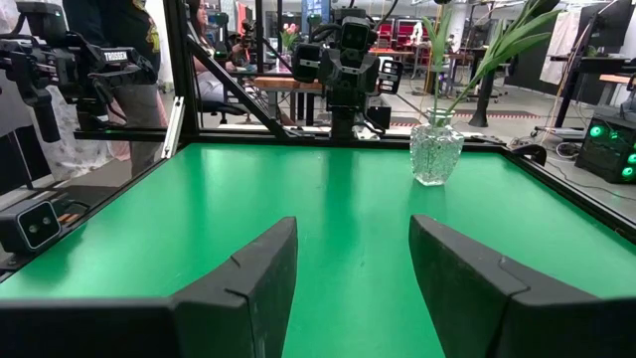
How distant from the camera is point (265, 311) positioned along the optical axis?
0.242 feet

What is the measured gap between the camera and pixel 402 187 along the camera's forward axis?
1.901ft

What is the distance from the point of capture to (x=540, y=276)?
65mm

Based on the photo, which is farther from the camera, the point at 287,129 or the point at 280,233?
the point at 287,129

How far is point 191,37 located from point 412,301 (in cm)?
67.9

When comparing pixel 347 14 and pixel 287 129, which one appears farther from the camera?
pixel 287 129

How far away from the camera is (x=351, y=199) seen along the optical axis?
20.93 inches

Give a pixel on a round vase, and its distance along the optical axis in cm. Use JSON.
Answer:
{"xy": [435, 154], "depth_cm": 55.6}

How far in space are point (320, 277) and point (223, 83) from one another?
0.534 meters

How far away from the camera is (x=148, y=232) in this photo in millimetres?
439

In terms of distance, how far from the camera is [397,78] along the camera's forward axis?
59.3 centimetres

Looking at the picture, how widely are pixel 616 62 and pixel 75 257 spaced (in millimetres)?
4030

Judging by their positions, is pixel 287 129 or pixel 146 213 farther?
pixel 287 129

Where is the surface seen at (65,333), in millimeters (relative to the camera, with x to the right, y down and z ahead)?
(-28, 17, 35)

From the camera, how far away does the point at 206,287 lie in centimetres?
6.2

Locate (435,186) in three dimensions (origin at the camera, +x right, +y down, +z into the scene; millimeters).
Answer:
(217, 12, 586)

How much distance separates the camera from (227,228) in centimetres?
44.9

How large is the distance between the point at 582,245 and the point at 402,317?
0.297 metres

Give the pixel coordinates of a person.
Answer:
(116, 27)
